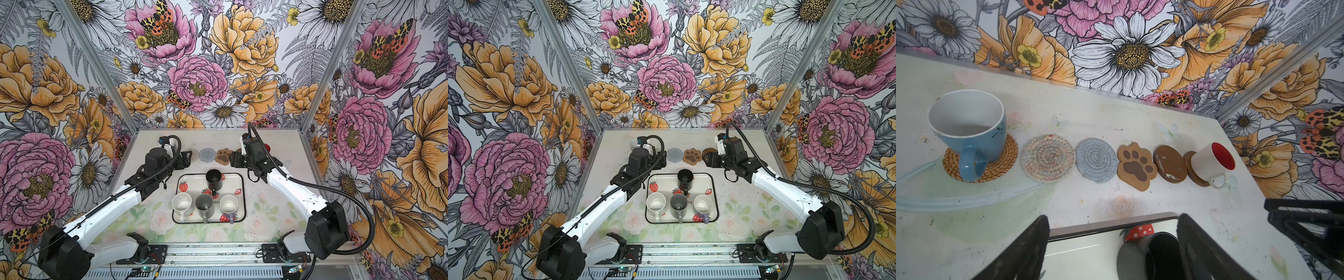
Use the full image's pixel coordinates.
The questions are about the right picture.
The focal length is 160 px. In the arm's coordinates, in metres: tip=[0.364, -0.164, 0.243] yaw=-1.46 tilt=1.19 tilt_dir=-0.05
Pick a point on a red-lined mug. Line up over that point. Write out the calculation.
Red-lined mug: pixel (1211, 162)
Going straight down, the gripper lands at: (1061, 257)
Offset right in the image ≈ 0.340 m
Offset up in the image ≈ 0.192 m
Image right, in the arm's axes = (cos(yaw), sin(yaw)) = (cos(-1.46), sin(-1.46)) = (0.111, -0.994)
Image up, in the arm's axes = (-sin(yaw), cos(yaw)) = (0.994, 0.111)
Move = offset right × image right + offset up × image up = 0.340 × (0.111, -0.994) + 0.192 × (0.994, 0.111) = (0.229, -0.317) m
New position = tip + move = (0.364, -0.164) + (0.229, -0.317) = (0.593, -0.481) m
Length of the move = √(0.229² + (-0.317)²) = 0.391 m
Lined up before moving (within 0.02 m)? 0.391 ≥ 0.02, so no
